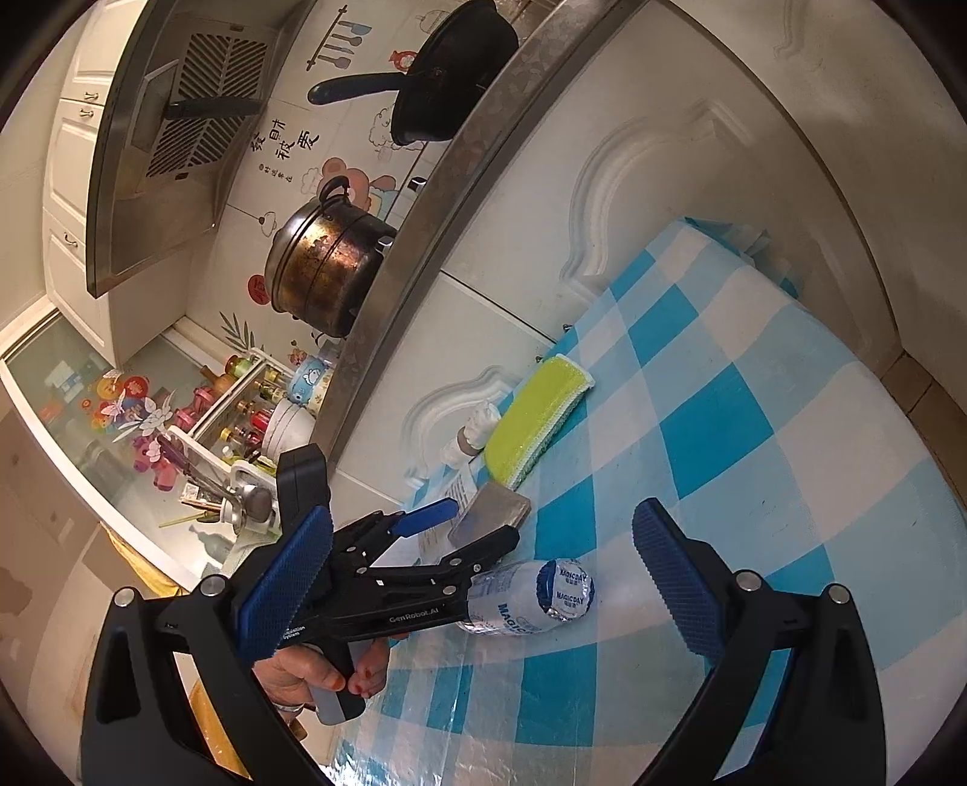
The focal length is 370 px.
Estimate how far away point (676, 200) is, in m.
0.310
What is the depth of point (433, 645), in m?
0.276
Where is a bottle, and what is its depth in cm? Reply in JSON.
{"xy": [518, 598], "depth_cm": 16.6}
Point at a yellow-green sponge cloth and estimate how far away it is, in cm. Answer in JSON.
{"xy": [542, 405], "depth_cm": 31.0}
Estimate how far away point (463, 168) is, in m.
0.303
